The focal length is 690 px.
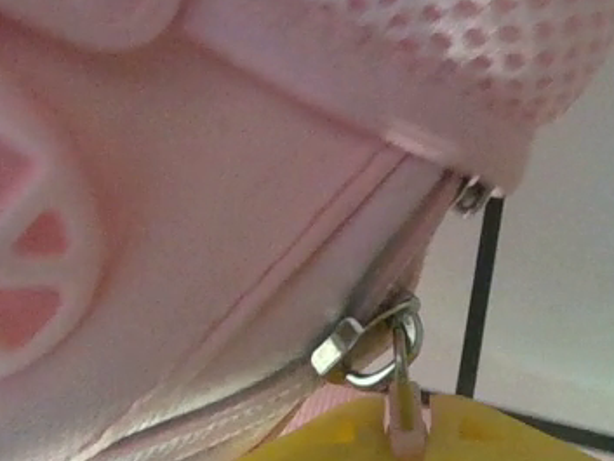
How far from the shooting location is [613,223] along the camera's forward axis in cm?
13.2

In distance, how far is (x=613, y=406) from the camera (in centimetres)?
13.2

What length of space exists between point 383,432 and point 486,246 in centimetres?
7.1

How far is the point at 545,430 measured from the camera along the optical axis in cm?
13.7

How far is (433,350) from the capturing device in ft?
0.484

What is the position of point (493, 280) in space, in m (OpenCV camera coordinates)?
(0.039, 0.011, 0.143)

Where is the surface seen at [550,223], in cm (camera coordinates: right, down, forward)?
(5.0, -0.1, 13.8)

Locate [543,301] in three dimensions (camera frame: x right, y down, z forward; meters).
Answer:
(0.049, 0.015, 0.138)

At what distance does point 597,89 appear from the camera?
5.28 inches

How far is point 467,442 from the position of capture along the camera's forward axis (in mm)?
77

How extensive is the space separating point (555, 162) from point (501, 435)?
0.251ft

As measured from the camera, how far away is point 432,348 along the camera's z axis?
14.8 cm

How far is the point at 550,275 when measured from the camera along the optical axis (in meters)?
0.137

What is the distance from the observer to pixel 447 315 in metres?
0.146

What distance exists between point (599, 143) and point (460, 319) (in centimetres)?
4.7
